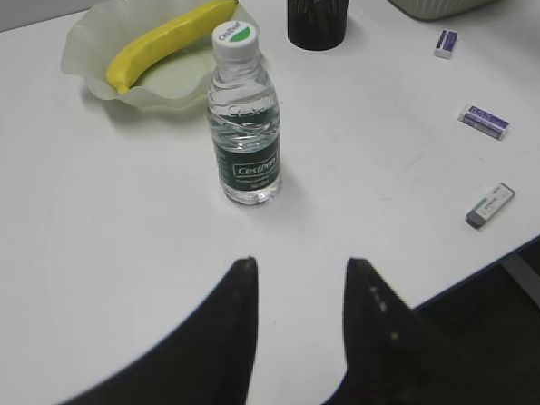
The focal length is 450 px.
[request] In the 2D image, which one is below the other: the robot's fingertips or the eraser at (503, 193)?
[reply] the robot's fingertips
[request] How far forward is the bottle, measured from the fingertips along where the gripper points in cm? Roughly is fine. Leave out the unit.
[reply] 22
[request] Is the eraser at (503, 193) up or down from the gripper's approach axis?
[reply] down
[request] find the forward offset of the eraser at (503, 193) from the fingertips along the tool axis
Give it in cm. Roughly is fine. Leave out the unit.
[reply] 28
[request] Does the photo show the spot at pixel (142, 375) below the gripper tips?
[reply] yes
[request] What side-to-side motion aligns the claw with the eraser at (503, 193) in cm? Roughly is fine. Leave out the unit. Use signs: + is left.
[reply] -19
